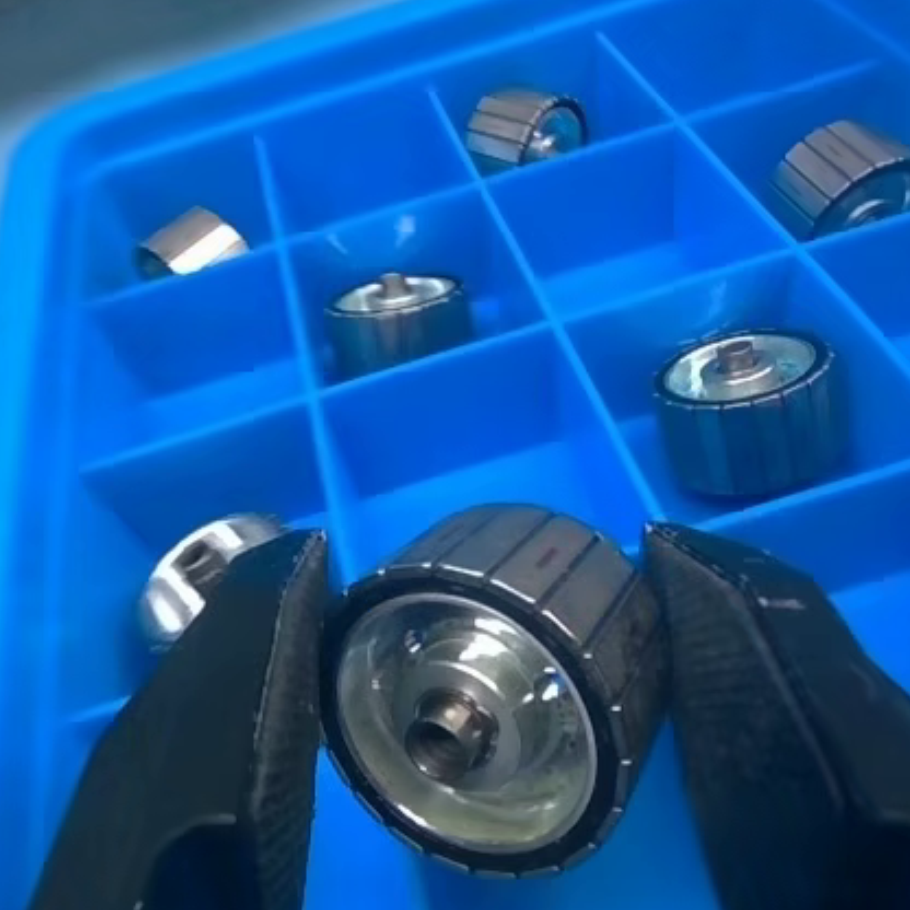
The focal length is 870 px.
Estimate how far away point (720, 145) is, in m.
0.215
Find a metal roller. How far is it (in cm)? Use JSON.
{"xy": [493, 668], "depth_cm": 9.1}
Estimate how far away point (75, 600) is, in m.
0.154
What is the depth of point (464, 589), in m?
0.090
